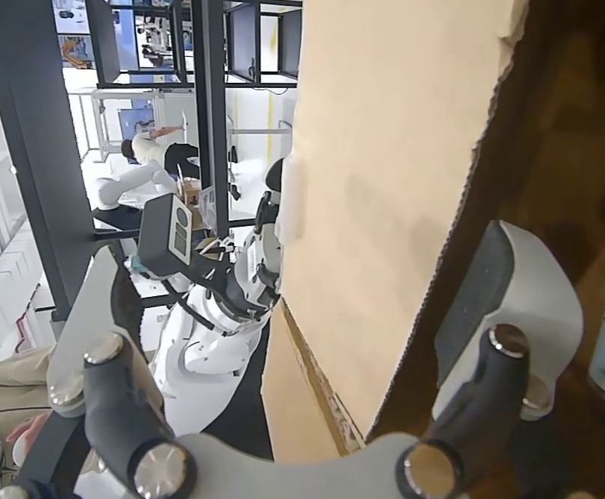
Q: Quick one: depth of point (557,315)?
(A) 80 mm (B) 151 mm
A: (A)
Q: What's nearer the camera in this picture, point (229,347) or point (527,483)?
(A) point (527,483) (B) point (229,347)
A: (A)
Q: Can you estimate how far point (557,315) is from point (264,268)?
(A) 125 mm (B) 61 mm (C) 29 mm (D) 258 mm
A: (D)
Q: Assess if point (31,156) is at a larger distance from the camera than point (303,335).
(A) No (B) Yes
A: (B)
